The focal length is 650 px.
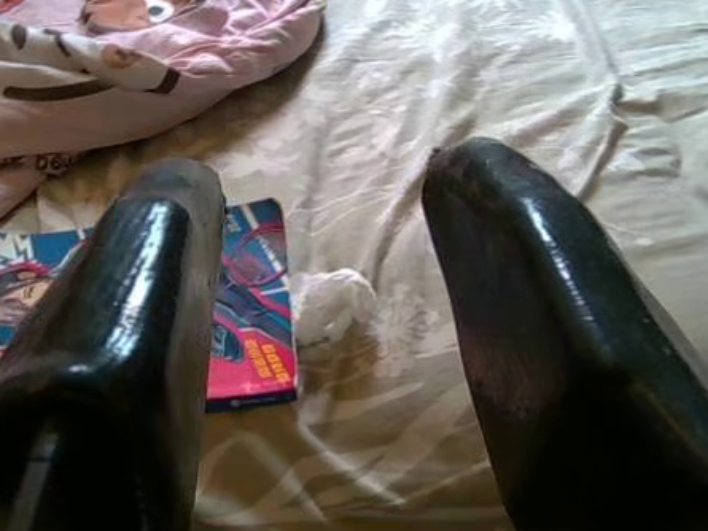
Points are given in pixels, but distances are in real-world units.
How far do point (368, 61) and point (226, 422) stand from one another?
1.248 ft

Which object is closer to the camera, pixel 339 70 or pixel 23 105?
pixel 23 105

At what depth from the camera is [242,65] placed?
530mm

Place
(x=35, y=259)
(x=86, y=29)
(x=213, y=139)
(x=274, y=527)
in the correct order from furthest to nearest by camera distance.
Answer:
1. (x=86, y=29)
2. (x=213, y=139)
3. (x=35, y=259)
4. (x=274, y=527)

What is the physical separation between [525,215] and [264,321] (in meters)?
0.330

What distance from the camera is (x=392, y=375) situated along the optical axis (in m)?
0.384

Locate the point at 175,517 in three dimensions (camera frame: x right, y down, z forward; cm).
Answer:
(-2.1, 3.0, 7.5)

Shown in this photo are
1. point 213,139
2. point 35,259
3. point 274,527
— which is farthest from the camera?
point 213,139

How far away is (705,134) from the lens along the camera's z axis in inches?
20.58

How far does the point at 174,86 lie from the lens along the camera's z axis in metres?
0.498

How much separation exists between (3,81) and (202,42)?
16.1 cm

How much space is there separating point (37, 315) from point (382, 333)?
0.336 metres

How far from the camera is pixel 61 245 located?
43.4cm

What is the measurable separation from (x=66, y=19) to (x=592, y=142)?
53.8cm

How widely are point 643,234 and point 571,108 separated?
145mm

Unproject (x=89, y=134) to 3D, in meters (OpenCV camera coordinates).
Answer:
(-0.207, -0.102, 0.492)

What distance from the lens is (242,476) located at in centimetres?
35.6

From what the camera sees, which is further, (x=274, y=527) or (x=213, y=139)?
(x=213, y=139)

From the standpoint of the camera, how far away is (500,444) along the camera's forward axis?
7.9 cm

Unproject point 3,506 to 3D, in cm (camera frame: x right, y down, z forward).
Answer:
(-3.5, 2.4, 6.3)

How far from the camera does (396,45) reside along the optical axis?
62.2 centimetres

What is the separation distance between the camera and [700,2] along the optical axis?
0.665 metres

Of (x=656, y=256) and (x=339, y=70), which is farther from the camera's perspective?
(x=339, y=70)
